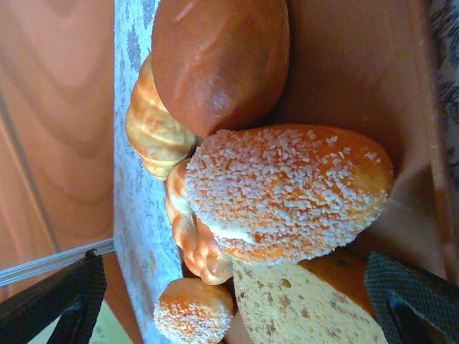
### Measuring distance in pixels from the image's bottom edge, which of the dark round bun near 219,57 or the bread slice near 315,301 is closer?
The bread slice.

### If you swept your gaze across the photo from one side edge to the other, which edge, right or left, should you start from to reach the bread slice near 315,301 as late as possible?
Left.

### Would pulling the bread slice near 315,301 to the left bring it closer to the centre of the photo?
Yes.

